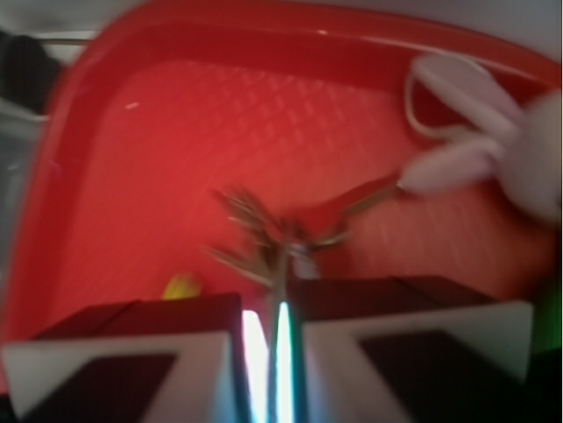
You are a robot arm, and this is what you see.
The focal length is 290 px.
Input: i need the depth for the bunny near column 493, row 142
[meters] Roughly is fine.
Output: 0.07 meters
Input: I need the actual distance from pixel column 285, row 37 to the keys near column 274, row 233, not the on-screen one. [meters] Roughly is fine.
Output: 0.07 meters
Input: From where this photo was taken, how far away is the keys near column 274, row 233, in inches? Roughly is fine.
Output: 4 inches
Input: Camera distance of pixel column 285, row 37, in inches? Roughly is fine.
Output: 4 inches
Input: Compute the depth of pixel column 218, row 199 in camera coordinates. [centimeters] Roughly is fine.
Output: 11 centimeters
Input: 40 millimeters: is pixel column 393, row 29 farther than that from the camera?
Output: yes
